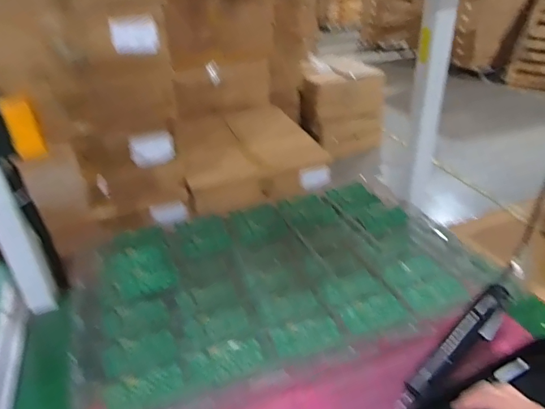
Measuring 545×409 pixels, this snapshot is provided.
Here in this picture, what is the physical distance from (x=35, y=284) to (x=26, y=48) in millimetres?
552

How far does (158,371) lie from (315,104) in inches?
90.77

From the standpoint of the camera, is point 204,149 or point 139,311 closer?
point 139,311

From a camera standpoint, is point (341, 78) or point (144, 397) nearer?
point (144, 397)

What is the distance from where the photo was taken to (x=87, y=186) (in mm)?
1192

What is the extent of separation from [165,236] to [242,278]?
200 millimetres

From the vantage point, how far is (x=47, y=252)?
0.73m

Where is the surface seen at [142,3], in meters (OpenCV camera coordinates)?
(-0.311, -0.483, 1.021)

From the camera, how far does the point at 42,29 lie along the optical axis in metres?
0.94

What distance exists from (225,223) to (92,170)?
54.0 cm

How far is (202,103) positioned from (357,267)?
136.3 centimetres

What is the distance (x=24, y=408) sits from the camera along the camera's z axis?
57.8 cm

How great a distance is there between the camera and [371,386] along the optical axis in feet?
1.83

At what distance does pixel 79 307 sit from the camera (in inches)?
27.10

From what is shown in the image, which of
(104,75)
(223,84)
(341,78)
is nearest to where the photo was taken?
(104,75)

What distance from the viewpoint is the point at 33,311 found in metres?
0.71

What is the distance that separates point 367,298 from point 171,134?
2.650ft

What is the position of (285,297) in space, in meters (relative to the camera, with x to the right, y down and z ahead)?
(0.021, 0.150, 0.683)

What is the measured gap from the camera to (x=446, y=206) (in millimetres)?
2441

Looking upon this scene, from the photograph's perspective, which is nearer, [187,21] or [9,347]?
[9,347]

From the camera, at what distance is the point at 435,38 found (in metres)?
0.76

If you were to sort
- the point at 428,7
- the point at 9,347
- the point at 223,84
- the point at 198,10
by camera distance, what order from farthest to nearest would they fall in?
the point at 223,84, the point at 198,10, the point at 428,7, the point at 9,347

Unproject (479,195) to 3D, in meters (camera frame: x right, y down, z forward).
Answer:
(1.160, -0.051, 2.363)
